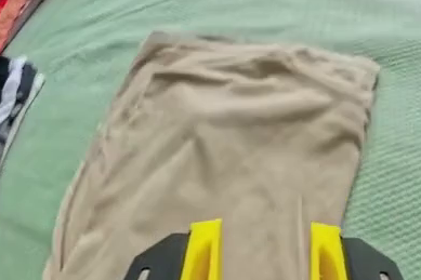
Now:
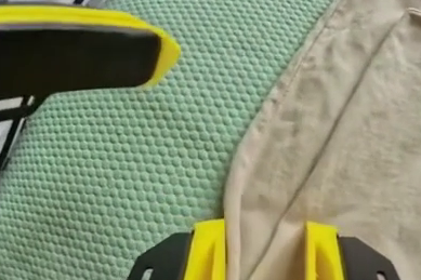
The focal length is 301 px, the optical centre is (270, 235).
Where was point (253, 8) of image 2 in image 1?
[68, 143]
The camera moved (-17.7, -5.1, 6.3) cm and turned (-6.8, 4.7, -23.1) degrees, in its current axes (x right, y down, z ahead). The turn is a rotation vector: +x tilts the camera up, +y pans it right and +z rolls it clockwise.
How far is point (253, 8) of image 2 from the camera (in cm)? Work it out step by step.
Same point in image 1: (68, 143)
Lens distortion: too large to triangulate
Depth by eye ≈ 19.7 cm
